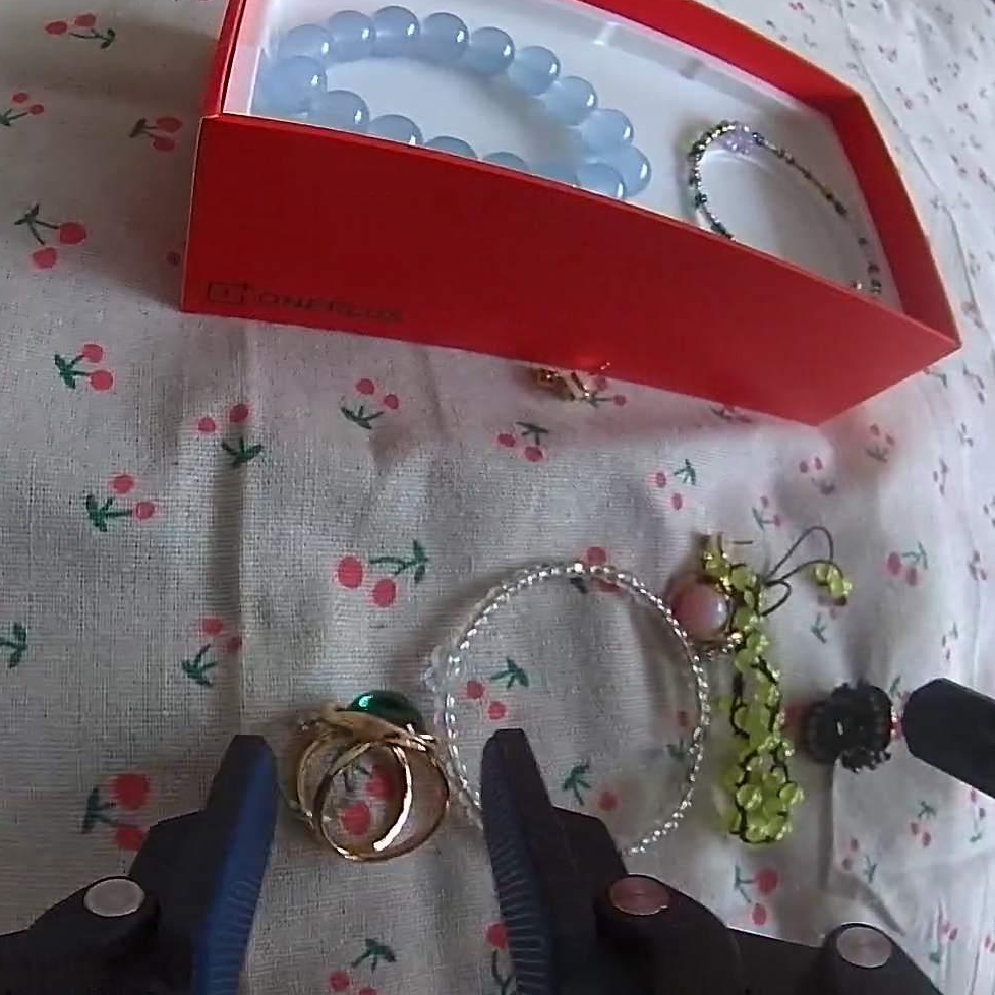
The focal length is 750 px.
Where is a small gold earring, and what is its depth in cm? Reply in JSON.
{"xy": [570, 379], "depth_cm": 16.9}
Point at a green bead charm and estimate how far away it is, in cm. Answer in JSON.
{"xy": [752, 708], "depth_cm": 15.8}
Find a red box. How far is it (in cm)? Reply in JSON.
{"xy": [487, 270], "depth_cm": 13.5}
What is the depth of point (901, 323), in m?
0.137
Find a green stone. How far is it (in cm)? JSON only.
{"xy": [388, 705], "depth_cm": 13.9}
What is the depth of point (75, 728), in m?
0.120
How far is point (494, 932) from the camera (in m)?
0.132
